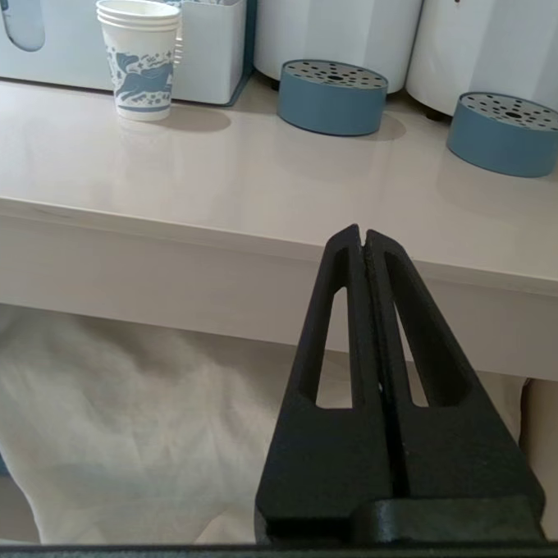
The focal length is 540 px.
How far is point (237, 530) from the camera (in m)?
0.672
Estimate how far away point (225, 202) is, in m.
0.416
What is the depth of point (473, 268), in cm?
38.4
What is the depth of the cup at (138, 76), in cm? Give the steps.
Physical size ~ 10.8 cm
Endpoints: (138, 0), (138, 120)
Size in the image = 120 - 0 = 120 px
Depth = focal length * physical size / size in the image = 540 * 10.8 / 120 = 48.6 cm
